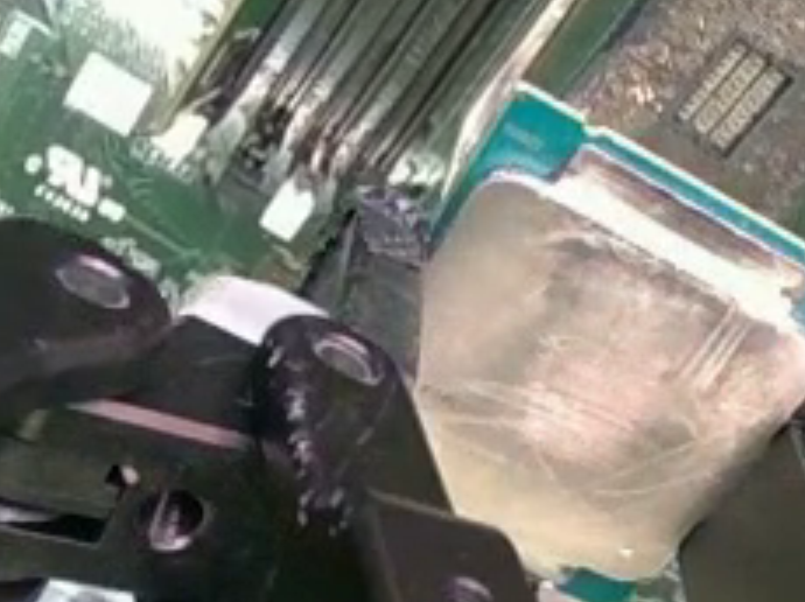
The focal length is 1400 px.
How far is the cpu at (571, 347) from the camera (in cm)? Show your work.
True size ≈ 4.1 cm
Edge pixels: (428, 265), (755, 454)
Size in the image = √((755 - 428)² + (454 - 265)²) = 378 px
Distance = focal length × true size / size in the image = 1400 × 4.1 / 378 = 15.2 cm
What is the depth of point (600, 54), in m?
0.25
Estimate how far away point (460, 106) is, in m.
0.26
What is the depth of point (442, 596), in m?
0.09
